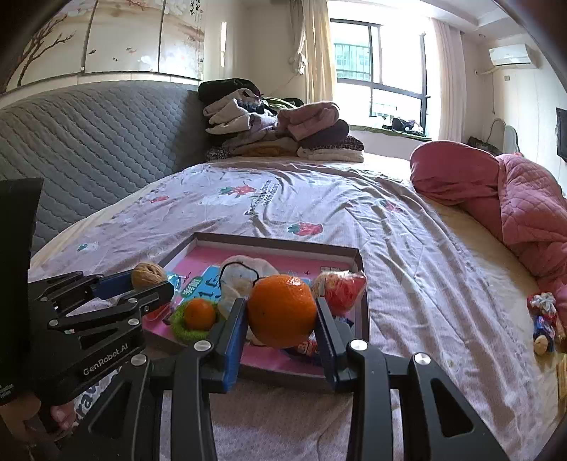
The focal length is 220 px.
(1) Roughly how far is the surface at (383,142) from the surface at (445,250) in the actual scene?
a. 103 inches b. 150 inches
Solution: a.
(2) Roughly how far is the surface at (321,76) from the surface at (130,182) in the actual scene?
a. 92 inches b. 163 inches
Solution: a.
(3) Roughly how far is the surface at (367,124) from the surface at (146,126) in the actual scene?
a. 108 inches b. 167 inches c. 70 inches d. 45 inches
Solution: a.
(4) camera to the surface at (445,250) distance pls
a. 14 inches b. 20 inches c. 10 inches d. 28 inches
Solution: a.
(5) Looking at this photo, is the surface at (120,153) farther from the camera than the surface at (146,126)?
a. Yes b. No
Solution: b.
